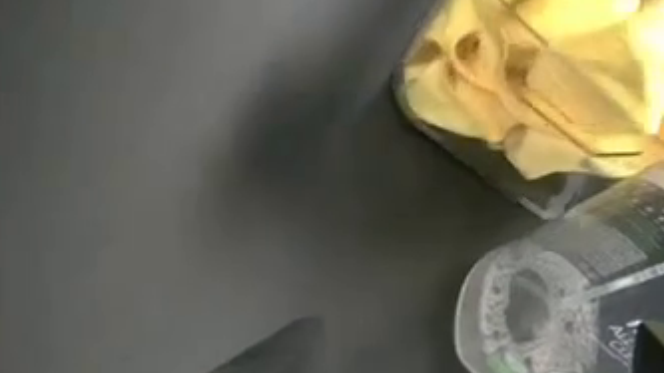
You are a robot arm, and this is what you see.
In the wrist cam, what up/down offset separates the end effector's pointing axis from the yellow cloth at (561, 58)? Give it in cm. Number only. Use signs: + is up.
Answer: 2.5
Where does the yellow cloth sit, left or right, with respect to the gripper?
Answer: right
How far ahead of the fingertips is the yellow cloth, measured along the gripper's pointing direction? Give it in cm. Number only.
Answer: 21.5
